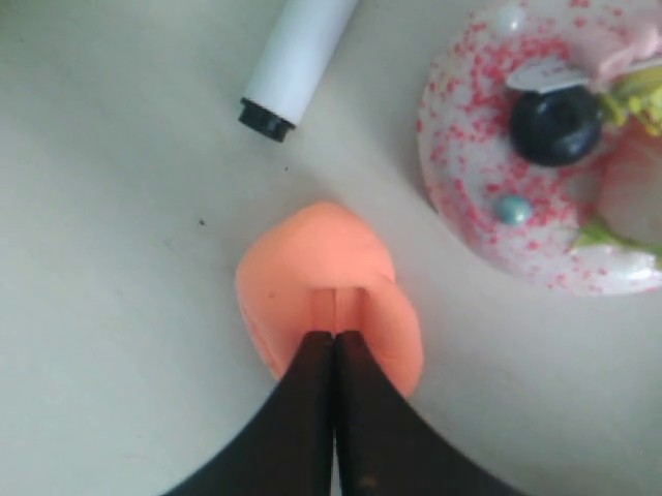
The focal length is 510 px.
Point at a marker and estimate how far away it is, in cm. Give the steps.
Position in the image: (308, 30)
Edges: (267, 45), (322, 73)
Apparent size = √((322 − 267)² + (73 − 45)²) = 62 px
Real size ≈ 1.5 cm
Depth = focal length × real size ÷ apparent size = 510 × 1.5 ÷ 62 = 12.3 cm
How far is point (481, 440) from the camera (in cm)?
13.7
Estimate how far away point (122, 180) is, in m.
0.141
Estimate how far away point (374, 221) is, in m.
0.135
